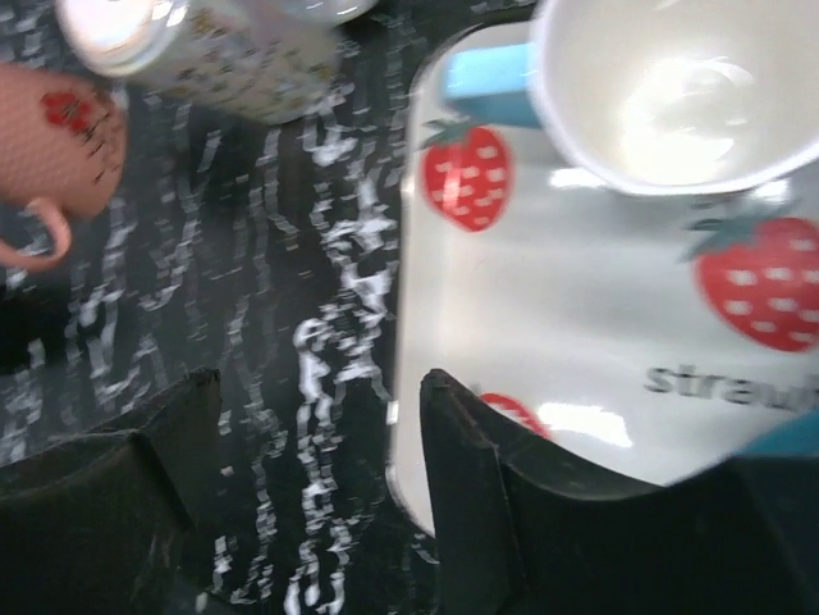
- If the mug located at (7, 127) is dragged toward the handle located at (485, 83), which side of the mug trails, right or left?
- Left.
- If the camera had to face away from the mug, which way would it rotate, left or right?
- Right.
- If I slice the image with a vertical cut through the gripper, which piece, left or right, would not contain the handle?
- Left.
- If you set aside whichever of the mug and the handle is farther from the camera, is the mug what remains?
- No.
